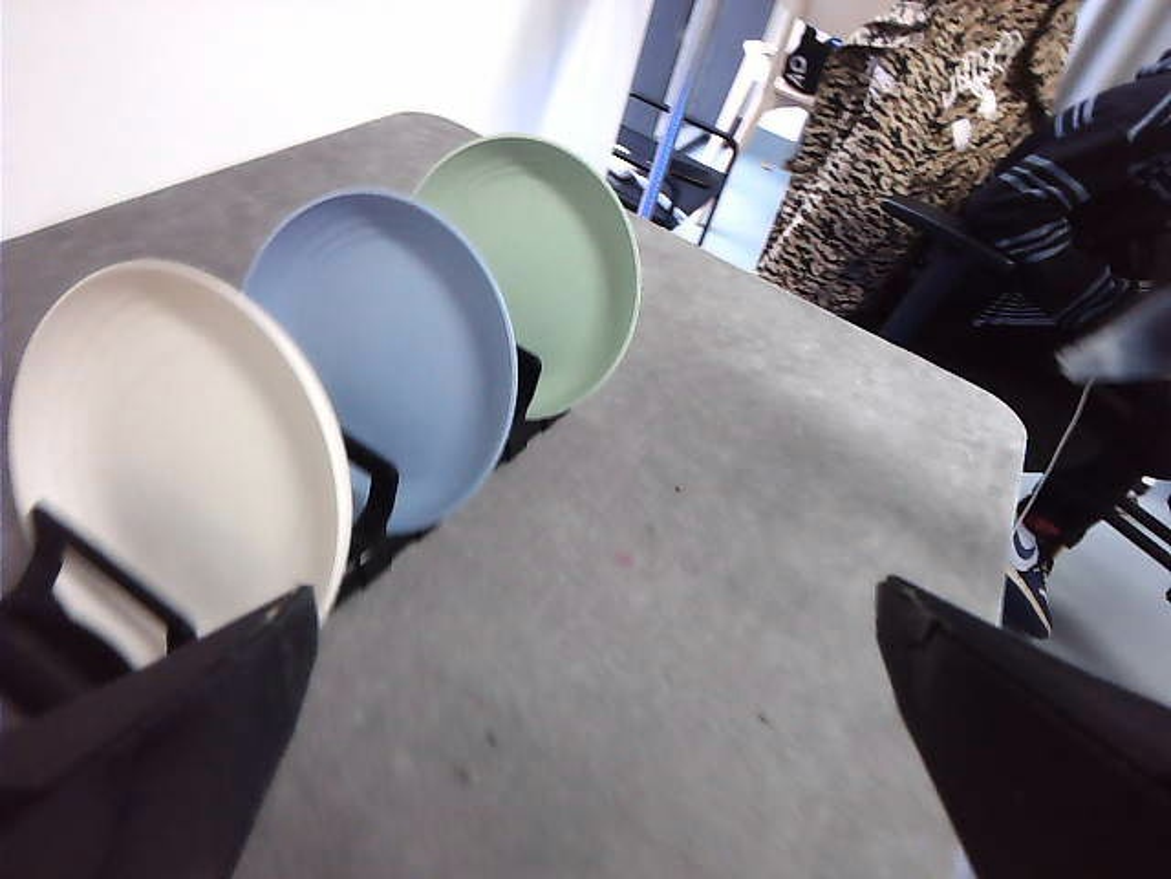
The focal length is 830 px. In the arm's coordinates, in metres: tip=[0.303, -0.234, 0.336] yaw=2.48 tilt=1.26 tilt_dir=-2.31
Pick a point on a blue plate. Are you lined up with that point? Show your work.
Blue plate: pixel (386, 350)
Spot straight below the gripper: below the picture
Gap right in the picture ≈ -0.090 m
Gap up in the picture ≈ 0.351 m
Picture right, in the arm's axes = (cos(yaw), sin(yaw)) = (cos(2.48), sin(2.48)) = (-0.789, 0.614)
Picture up, in the arm's axes = (-sin(yaw), cos(yaw)) = (-0.614, -0.789)
Move = gap right × picture right + gap up × picture up = -0.090 × (-0.789, 0.614) + 0.351 × (-0.614, -0.789) = (-0.145, -0.332) m
Goal = tip + move = (0.303, -0.234) + (-0.145, -0.332) = (0.158, -0.566) m
Length of the move = √((-0.145)² + (-0.332)²) = 0.362 m
Lined up (within 0.02 m)? 0.362 ≥ 0.02, so no
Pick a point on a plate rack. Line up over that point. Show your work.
Plate rack: pixel (41, 645)
Spot straight below the gripper: below the picture
Gap right in the picture ≈ -0.215 m
Gap up in the picture ≈ 0.174 m
Picture right, in the arm's axes = (cos(yaw), sin(yaw)) = (cos(2.48), sin(2.48)) = (-0.789, 0.614)
Picture up, in the arm's axes = (-sin(yaw), cos(yaw)) = (-0.614, -0.789)
Move = gap right × picture right + gap up × picture up = -0.215 × (-0.789, 0.614) + 0.174 × (-0.614, -0.789) = (0.063, -0.269) m
Goal = tip + move = (0.303, -0.234) + (0.063, -0.269) = (0.366, -0.503) m
Length of the move = √(0.063² + (-0.269)²) = 0.276 m
Lined up already (within 0.02 m)? 0.276 ≥ 0.02, so no
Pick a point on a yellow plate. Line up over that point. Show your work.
Yellow plate: pixel (174, 442)
Spot straight below the gripper: below the picture
Gap right in the picture ≈ -0.175 m
Gap up in the picture ≈ 0.250 m
Picture right, in the arm's axes = (cos(yaw), sin(yaw)) = (cos(2.48), sin(2.48)) = (-0.789, 0.614)
Picture up, in the arm's axes = (-sin(yaw), cos(yaw)) = (-0.614, -0.789)
Move = gap right × picture right + gap up × picture up = -0.175 × (-0.789, 0.614) + 0.250 × (-0.614, -0.789) = (-0.015, -0.305) m
Goal = tip + move = (0.303, -0.234) + (-0.015, -0.305) = (0.288, -0.539) m
Length of the move = √((-0.015)² + (-0.305)²) = 0.305 m
Lined up already (within 0.02 m)? 0.305 ≥ 0.02, so no
